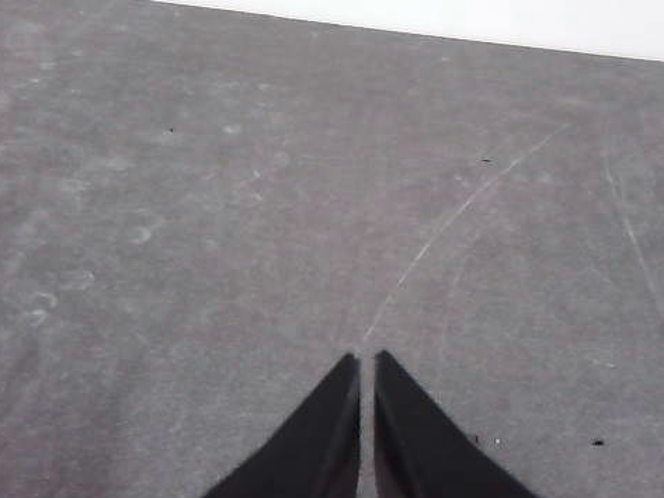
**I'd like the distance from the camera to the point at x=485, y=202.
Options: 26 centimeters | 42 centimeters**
42 centimeters

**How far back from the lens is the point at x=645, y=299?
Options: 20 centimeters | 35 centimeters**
35 centimeters

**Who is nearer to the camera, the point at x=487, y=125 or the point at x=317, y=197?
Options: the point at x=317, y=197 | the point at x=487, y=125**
the point at x=317, y=197

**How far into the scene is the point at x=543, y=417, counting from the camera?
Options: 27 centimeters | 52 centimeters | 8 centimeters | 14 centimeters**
27 centimeters

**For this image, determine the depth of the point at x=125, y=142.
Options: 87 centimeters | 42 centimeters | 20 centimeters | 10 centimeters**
42 centimeters

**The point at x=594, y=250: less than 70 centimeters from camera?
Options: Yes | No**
Yes

